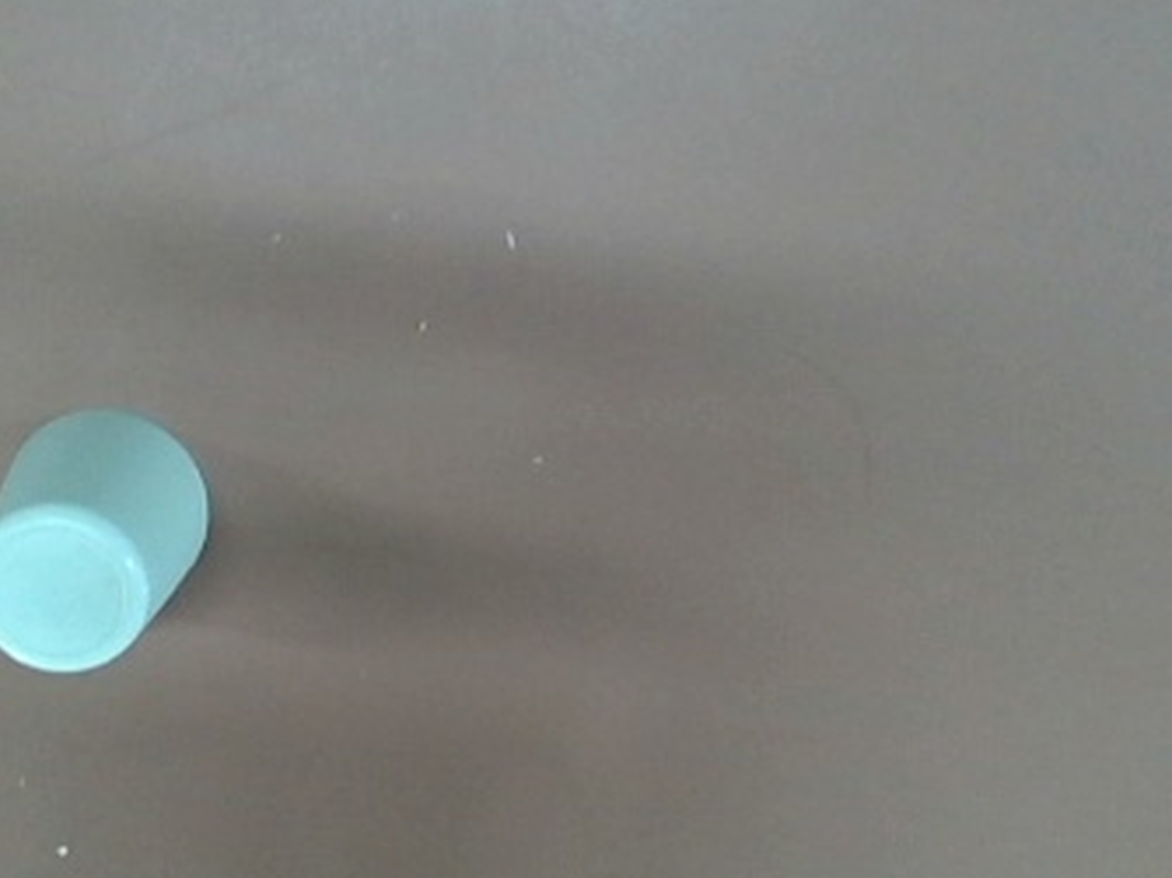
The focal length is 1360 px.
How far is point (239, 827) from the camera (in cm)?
53.9
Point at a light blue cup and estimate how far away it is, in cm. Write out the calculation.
Pixel: (96, 526)
Endpoints: (0, 497), (175, 585)
Size in pixels = sqrt((175 - 0)^2 + (585 - 497)^2) = 196 px
Actual size ≈ 6.2 cm
Depth = focal length * actual size / size in pixels = 1360 * 6.2 / 196 = 43.0 cm
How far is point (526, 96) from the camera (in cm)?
45.1
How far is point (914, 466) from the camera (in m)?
0.489
